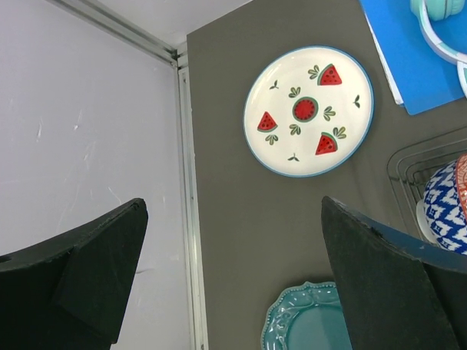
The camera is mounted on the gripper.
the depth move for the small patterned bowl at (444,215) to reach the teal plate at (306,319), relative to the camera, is farther
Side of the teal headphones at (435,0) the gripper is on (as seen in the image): left
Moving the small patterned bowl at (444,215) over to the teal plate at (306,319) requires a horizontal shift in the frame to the left.
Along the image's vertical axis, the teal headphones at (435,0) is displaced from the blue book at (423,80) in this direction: up.
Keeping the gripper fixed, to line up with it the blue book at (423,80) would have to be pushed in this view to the left.
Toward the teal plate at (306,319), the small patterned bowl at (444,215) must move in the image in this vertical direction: down.
